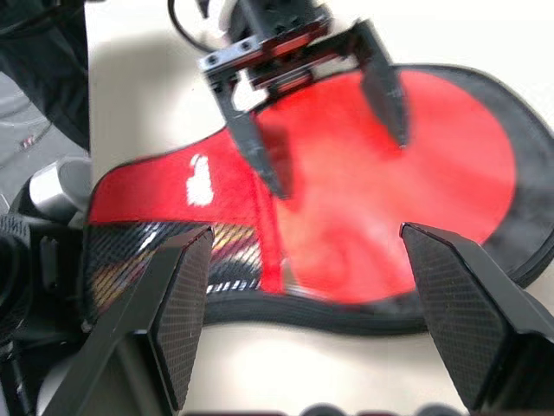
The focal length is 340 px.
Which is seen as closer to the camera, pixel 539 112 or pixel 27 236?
pixel 539 112

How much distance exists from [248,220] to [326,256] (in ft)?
0.158

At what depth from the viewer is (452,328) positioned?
0.253 ft

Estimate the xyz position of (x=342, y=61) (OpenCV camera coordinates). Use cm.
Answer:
(4.5, -9.5, 22.1)

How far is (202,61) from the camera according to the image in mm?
178

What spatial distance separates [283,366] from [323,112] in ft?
0.491

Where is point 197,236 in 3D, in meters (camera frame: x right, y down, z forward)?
(-0.019, 0.007, 0.088)

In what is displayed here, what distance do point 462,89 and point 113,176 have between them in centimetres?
23.3

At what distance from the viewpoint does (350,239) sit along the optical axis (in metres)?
0.184

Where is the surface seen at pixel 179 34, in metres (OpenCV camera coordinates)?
(-0.084, -0.155, 0.305)

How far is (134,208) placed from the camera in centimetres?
21.4

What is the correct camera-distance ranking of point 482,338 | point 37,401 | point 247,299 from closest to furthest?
1. point 482,338
2. point 247,299
3. point 37,401

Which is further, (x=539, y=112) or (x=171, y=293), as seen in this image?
(x=539, y=112)

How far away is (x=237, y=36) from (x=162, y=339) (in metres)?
0.176

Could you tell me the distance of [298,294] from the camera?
0.177 m

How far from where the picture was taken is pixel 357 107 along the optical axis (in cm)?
21.1

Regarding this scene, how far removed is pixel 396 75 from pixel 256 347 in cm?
16.8

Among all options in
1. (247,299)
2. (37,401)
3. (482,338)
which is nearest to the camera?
(482,338)

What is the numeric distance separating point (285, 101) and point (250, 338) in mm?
144

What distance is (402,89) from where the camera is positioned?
185 mm

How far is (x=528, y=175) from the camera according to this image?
0.182m

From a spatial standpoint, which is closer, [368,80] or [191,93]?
[368,80]

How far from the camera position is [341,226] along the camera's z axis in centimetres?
18.7
